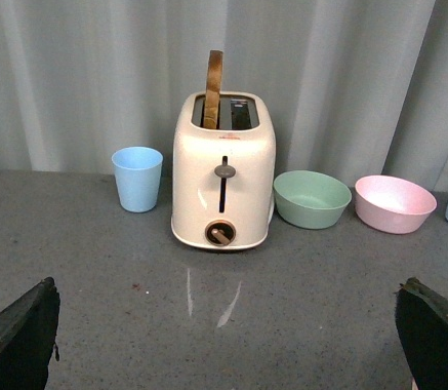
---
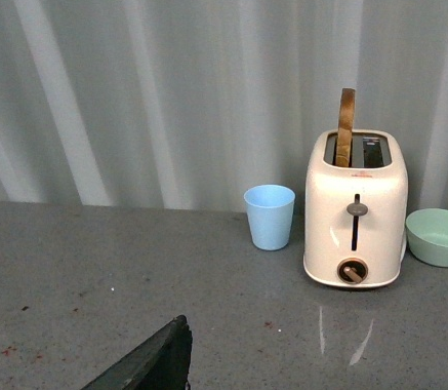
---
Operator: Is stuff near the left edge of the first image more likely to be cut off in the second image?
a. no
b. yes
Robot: a.
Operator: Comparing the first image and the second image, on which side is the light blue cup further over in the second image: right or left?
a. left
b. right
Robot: b.
